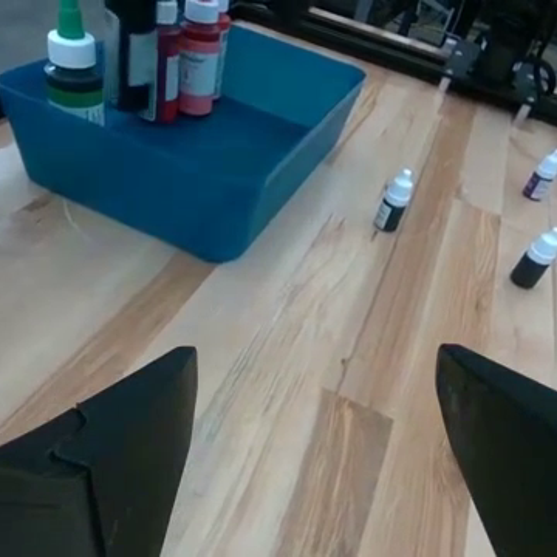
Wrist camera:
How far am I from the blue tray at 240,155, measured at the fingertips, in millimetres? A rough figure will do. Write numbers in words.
Three hundred fifty-three millimetres.
